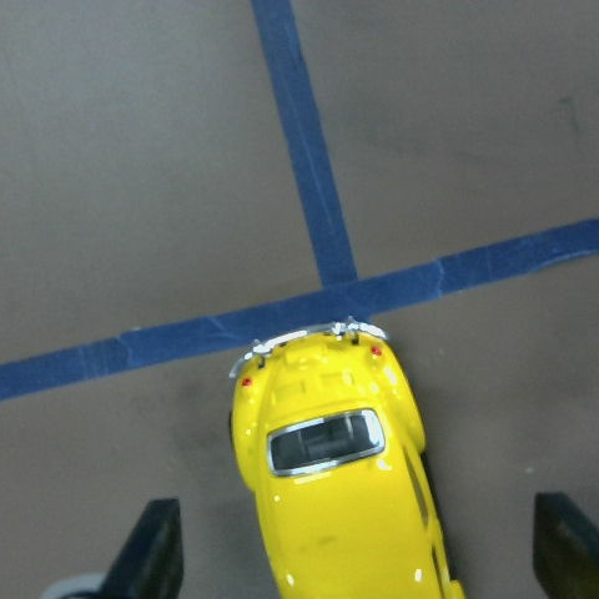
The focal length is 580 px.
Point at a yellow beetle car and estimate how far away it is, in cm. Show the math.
Location: (328, 431)
Endpoints: (255, 494), (421, 454)
Span in pixels = √((421 − 255)² + (494 − 454)²) = 171 px
Actual span ≈ 4.1 cm
Distance = focal length × actual span / span in pixels = 580 × 4.1 / 171 = 13.9 cm
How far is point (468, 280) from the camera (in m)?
0.155
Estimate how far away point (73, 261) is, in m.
0.159
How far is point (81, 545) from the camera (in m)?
0.166
